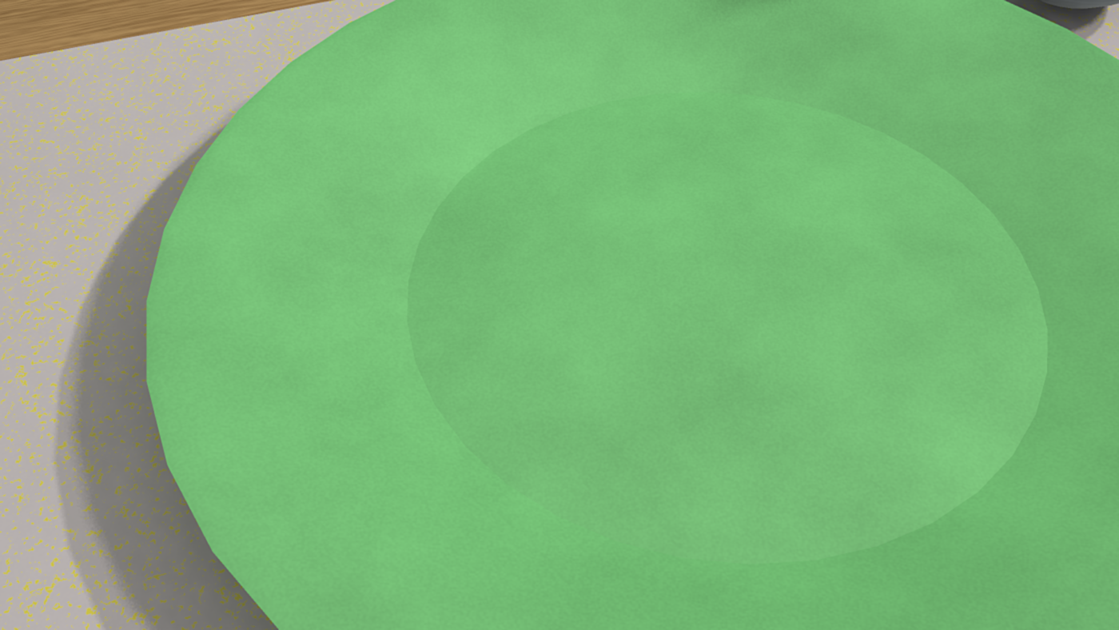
Pixel (328,563) — depth? Report lengths in cm. Roughly is fine.
=> 21 cm.
Estimate how far from the lens pixel (941,580) is. Report lengths in cm. Roughly is fine.
=> 22 cm.
In this image, is pixel (745,148) over 50 cm away from the camera? Yes or no?
=> No.
Looking at this photo, what's the depth of pixel (1008,245)? Report lengths in cm. Roughly is fine.
=> 29 cm.
Tell me the distance from the viewpoint to pixel (1027,531). Report lengths in cm. Roughly is fine.
=> 23 cm.
Would you say pixel (316,416) is behind pixel (287,18), depth-wise, from the camera's view? Yes or no?
=> No.
I'm wondering how far pixel (287,18) is from pixel (941,580). Report lengths in cm. Roughly is fine.
=> 26 cm.
